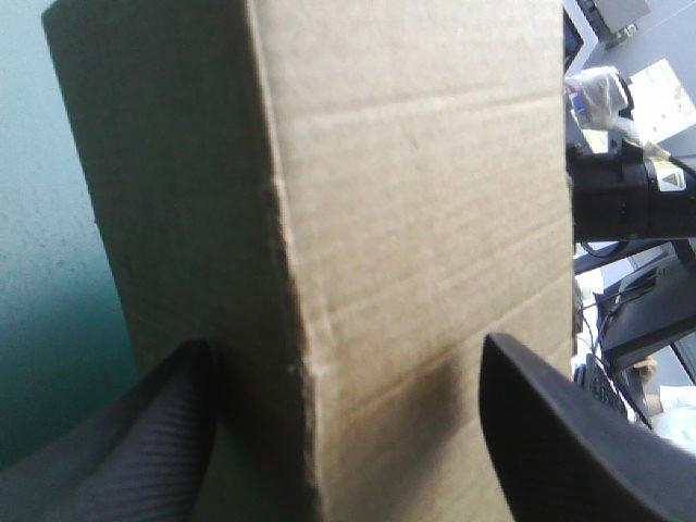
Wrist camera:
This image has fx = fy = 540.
Input: In image space from the wrist cam, does the gripper go up or down toward the box @ column 327, row 179?
(1) up
(2) down
Output: 1
